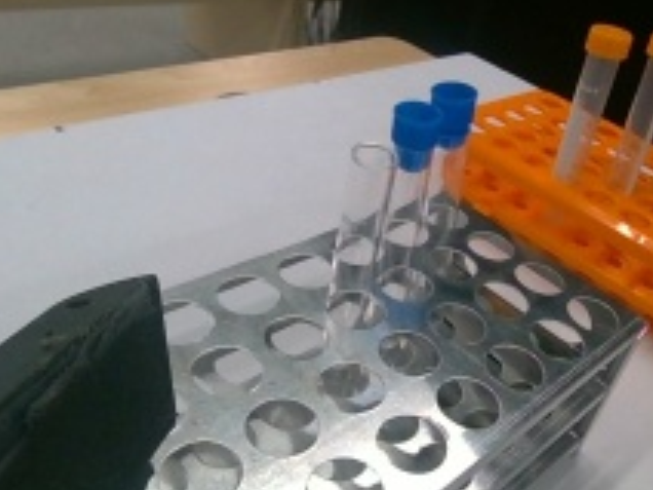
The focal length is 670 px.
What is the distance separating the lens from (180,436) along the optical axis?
0.165 meters

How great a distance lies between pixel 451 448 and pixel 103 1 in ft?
5.678

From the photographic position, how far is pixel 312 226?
14.85 inches

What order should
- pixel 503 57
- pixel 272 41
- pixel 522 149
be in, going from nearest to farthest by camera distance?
1. pixel 522 149
2. pixel 503 57
3. pixel 272 41

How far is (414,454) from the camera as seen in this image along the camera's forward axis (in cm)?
17.2

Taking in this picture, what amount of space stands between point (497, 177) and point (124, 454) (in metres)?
0.350

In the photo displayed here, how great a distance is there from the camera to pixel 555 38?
1.272 meters

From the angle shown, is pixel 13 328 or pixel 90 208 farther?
pixel 90 208

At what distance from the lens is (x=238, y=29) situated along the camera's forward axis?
2.043 metres

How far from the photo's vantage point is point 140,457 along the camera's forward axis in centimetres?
8.5

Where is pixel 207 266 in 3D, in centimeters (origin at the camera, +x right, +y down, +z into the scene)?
(-5.6, 1.1, 33.7)

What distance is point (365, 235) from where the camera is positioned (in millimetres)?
228

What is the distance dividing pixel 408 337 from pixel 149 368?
0.127 meters

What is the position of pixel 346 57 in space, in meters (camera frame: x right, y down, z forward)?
(0.022, -0.180, 0.660)

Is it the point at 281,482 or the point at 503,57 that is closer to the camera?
the point at 281,482

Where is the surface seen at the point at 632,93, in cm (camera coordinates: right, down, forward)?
(55.8, -27.7, 116.9)

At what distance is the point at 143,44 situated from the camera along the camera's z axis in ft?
7.149

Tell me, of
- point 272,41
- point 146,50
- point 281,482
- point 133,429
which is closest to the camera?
point 133,429

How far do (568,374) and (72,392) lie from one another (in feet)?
0.541

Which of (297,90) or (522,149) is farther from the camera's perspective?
(297,90)

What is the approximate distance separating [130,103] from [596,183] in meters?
0.333

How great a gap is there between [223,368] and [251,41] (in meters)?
1.941

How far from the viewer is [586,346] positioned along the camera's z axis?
209mm
